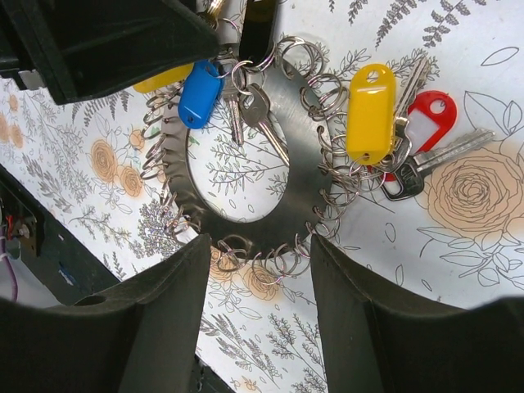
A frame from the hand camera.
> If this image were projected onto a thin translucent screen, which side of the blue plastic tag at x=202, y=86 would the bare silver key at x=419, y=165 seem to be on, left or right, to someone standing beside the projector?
right
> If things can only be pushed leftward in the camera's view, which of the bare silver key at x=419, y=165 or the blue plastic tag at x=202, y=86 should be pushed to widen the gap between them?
the blue plastic tag
